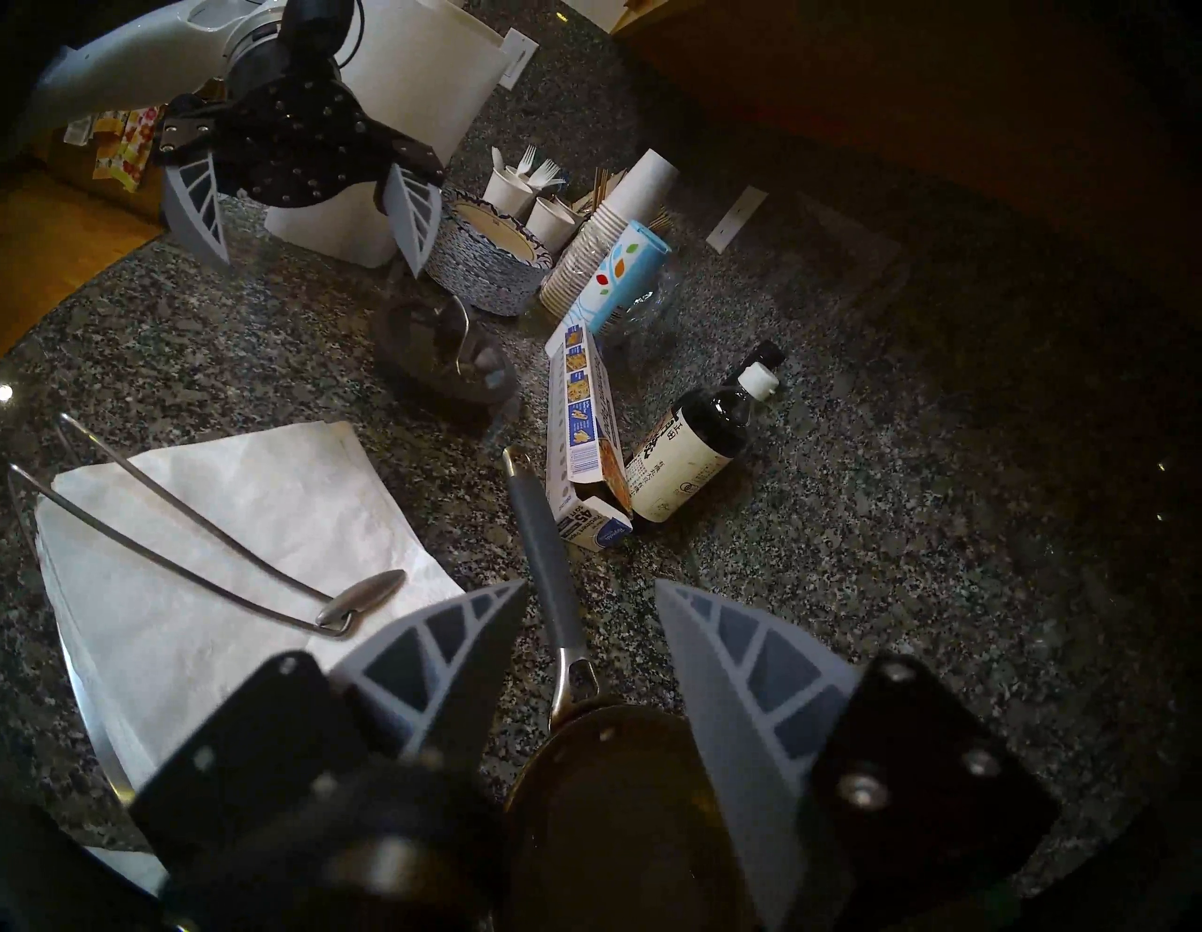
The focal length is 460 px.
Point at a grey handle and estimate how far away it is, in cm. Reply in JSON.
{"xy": [527, 496], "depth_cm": 31.4}
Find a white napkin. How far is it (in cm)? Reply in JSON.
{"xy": [160, 648], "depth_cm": 14.4}
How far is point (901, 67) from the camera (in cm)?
28.9
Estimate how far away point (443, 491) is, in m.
0.361
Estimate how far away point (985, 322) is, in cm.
31.7
